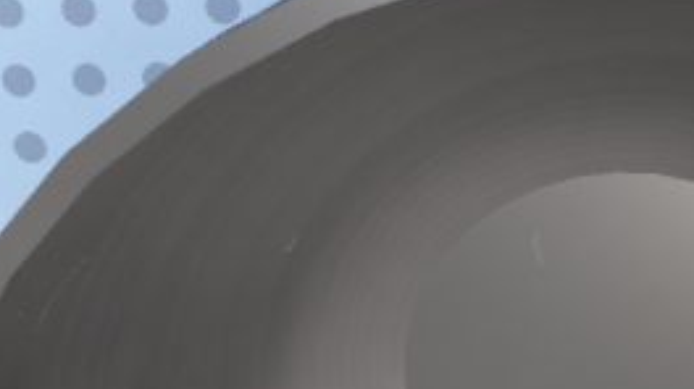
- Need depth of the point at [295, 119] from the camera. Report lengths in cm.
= 15.2
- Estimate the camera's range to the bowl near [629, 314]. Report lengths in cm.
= 17.9
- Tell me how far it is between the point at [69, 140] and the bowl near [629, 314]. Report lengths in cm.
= 7.7
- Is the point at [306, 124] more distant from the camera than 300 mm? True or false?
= false
